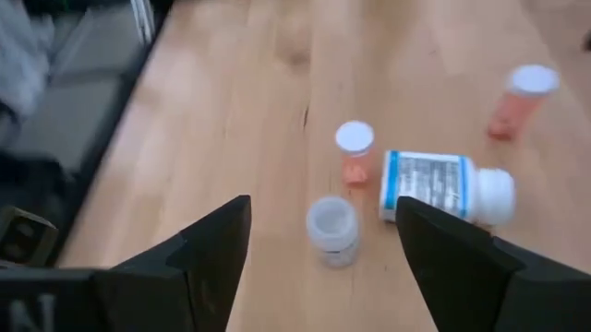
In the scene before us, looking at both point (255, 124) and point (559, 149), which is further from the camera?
point (255, 124)

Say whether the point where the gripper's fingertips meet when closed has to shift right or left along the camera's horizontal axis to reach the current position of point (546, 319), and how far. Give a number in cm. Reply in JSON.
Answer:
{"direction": "right", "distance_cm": 3.4}

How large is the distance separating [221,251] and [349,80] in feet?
0.915

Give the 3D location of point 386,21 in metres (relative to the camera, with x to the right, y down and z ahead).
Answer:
(0.113, -0.177, 0.364)

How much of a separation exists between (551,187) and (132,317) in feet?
0.929

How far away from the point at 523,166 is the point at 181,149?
1.026 feet

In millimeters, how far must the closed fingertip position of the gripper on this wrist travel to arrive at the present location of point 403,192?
115

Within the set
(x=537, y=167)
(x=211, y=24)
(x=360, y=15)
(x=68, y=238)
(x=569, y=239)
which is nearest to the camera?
(x=569, y=239)

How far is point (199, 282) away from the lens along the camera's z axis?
0.070 meters

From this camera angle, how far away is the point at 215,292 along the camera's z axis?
79 millimetres

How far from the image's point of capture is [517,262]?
6.4cm

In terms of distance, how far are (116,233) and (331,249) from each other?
210mm

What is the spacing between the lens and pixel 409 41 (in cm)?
33.7

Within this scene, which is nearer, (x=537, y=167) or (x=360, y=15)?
(x=537, y=167)

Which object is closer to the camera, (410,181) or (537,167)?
(410,181)

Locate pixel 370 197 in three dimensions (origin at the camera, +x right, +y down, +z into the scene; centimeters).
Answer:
(6.4, 2.6, 24.8)

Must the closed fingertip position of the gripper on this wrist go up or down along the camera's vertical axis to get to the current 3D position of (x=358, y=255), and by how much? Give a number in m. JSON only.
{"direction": "down", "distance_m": 0.049}

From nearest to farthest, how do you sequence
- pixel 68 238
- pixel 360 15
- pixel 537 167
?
pixel 537 167 → pixel 68 238 → pixel 360 15

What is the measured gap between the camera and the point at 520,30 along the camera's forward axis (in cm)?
31.4

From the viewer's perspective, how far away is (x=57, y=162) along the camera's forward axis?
1.098ft

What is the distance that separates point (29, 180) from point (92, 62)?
0.741 feet

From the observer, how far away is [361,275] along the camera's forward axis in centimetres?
21.8

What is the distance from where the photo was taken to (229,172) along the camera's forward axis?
28.9 centimetres

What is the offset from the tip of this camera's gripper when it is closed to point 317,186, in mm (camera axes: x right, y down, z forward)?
(10, -1, 153)

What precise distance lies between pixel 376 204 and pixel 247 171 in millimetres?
122

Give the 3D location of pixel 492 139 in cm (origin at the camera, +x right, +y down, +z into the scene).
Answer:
(17.0, -2.3, 25.4)

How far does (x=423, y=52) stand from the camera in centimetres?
32.4
